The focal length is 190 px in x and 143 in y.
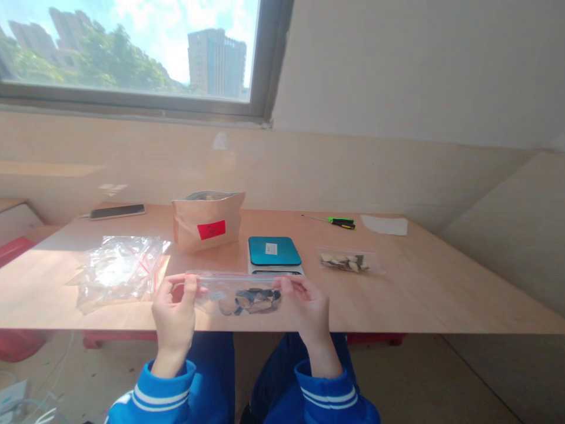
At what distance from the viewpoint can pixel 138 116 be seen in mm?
457

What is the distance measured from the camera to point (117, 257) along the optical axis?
0.362 metres

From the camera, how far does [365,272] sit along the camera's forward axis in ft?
1.717

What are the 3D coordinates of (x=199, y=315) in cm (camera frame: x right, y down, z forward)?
(-15.8, 26.1, 32.8)

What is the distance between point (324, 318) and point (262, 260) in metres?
0.220

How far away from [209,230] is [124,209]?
42.1 centimetres

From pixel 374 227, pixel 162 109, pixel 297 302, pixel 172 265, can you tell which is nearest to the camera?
pixel 297 302

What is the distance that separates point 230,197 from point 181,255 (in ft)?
0.839

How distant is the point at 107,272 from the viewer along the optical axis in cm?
33.3

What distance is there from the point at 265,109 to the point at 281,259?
21.47 inches

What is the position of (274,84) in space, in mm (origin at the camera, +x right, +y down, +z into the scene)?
(-27, -439, 498)

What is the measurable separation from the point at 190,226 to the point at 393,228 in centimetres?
70.8

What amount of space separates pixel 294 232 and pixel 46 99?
0.835 metres

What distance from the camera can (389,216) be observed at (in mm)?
858

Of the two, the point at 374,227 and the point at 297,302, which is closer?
the point at 297,302

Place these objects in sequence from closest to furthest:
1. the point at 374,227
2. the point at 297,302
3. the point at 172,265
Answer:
the point at 297,302, the point at 172,265, the point at 374,227

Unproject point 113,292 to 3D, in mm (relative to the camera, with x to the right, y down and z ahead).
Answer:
(-338, 217, 316)

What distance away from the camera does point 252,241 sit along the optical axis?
20.55 inches

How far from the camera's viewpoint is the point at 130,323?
28.7 centimetres

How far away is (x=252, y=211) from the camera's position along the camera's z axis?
733 millimetres

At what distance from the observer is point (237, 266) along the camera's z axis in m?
0.453

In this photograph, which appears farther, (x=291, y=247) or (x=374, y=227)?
(x=374, y=227)
